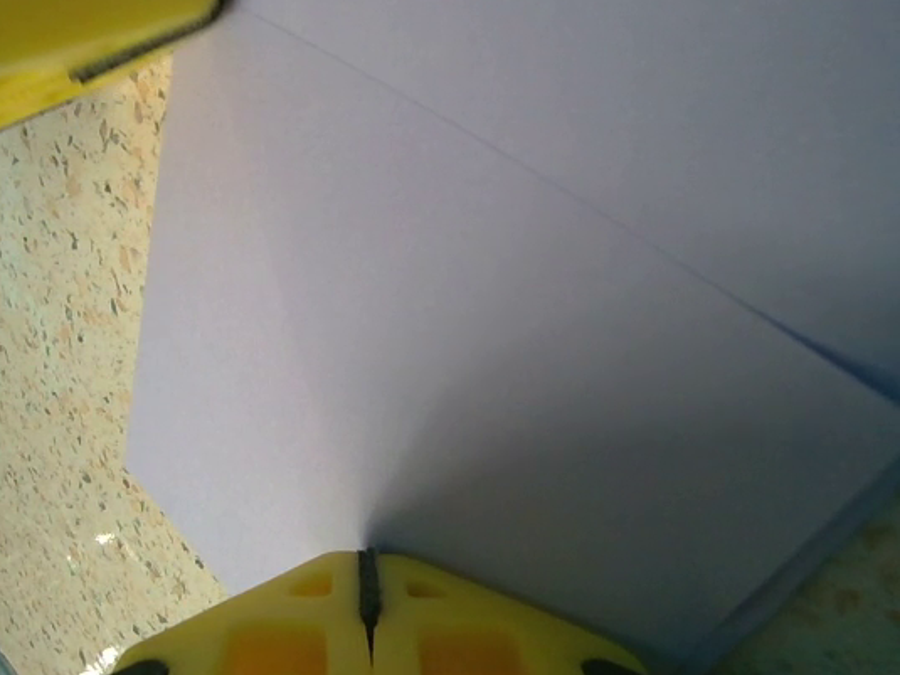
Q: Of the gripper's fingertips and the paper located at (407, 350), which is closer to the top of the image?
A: The paper located at (407, 350).
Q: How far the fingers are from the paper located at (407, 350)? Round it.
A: 4 centimeters.
